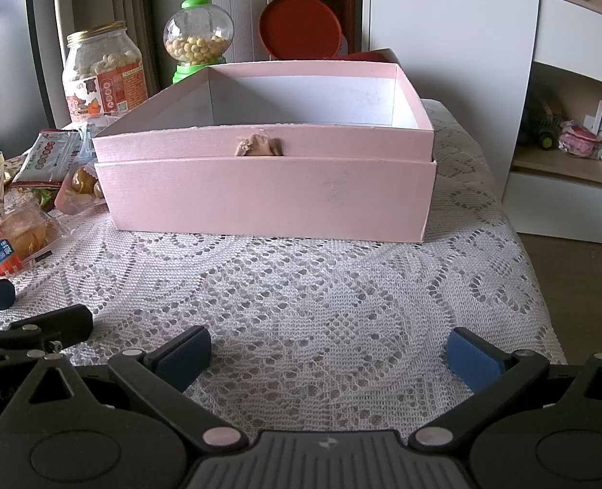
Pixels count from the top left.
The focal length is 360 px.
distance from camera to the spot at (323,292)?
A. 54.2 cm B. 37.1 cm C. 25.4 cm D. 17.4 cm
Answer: D.
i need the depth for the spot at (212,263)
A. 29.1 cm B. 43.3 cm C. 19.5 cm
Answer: C.
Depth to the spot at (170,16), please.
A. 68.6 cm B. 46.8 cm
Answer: A.
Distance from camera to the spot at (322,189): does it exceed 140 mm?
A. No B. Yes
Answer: B.
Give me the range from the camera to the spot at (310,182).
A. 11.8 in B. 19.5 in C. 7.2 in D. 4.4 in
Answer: C.
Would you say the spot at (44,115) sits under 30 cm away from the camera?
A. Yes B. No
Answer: B.
